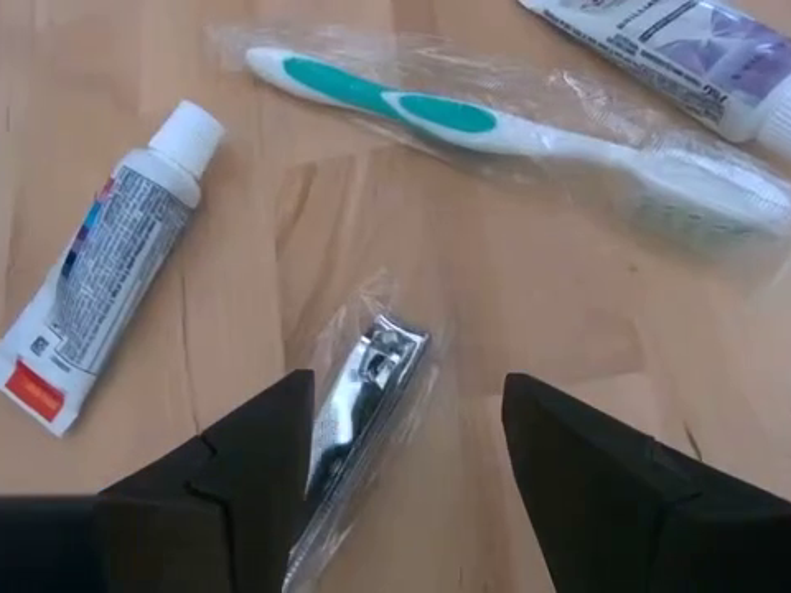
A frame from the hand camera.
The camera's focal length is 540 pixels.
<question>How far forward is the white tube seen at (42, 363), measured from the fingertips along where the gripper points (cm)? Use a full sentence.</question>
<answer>The forward distance from the fingertips along the gripper's axis to the white tube seen at (42, 363) is 4.0 centimetres.</answer>
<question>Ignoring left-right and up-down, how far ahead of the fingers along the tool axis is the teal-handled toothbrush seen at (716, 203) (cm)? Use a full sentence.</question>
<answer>Along the tool axis, the teal-handled toothbrush seen at (716, 203) sits beyond the tool tip by 2.7 centimetres.</answer>
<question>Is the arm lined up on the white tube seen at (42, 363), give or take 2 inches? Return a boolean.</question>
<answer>False</answer>
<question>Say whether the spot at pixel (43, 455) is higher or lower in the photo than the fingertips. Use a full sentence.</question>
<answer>In the photo, the spot at pixel (43, 455) appears lower than the fingertips.</answer>
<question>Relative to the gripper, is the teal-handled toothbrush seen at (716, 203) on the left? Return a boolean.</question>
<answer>False</answer>
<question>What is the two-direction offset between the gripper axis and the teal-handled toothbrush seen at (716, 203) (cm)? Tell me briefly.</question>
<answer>You'd move 6.9 centimetres to the right and 3.4 centimetres up.</answer>
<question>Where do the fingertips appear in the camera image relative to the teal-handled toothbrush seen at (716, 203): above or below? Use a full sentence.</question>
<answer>The fingertips appear below the teal-handled toothbrush seen at (716, 203) in the camera image.</answer>
